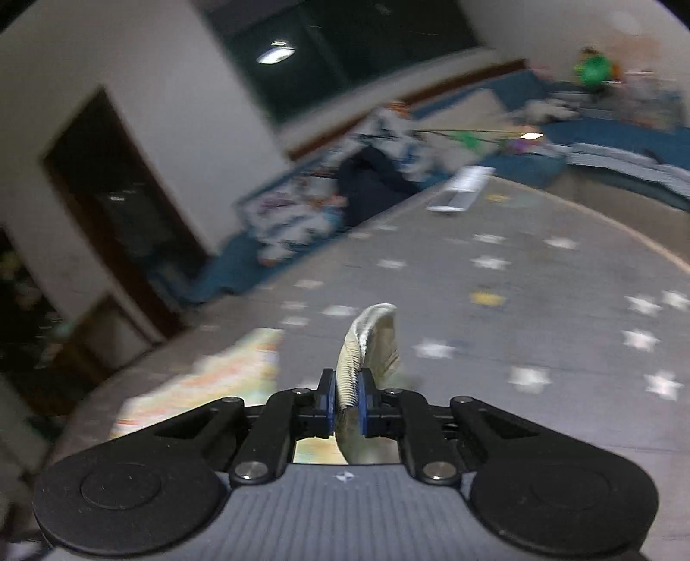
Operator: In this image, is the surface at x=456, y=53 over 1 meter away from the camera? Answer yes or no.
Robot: Yes.
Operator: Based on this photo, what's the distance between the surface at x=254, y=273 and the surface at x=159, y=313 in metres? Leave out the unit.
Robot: 1.37
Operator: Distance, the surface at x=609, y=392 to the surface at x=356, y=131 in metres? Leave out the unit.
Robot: 1.69
